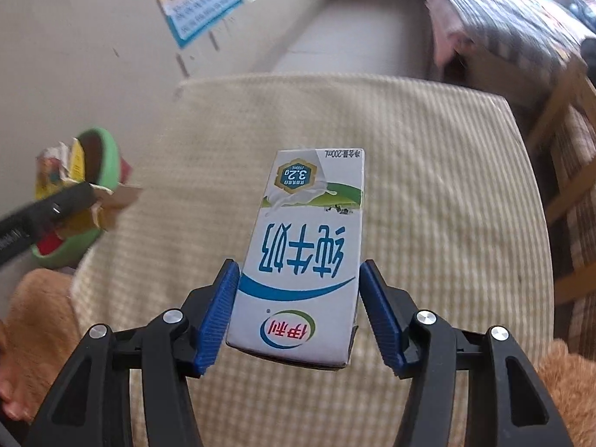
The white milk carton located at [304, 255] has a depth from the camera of 4in.
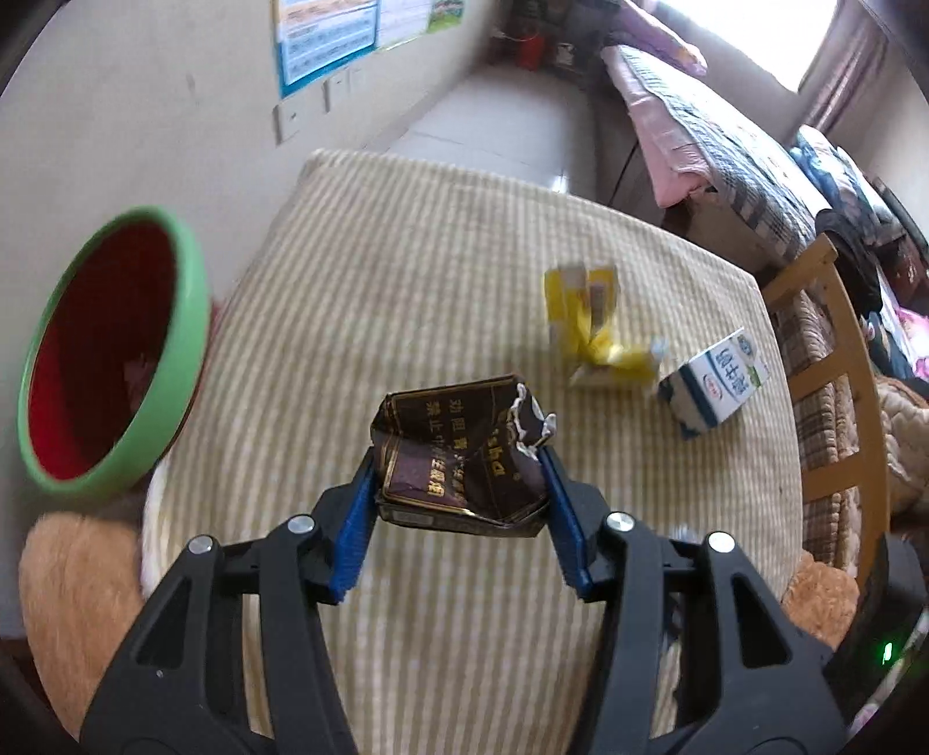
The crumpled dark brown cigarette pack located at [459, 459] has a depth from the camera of 4in.
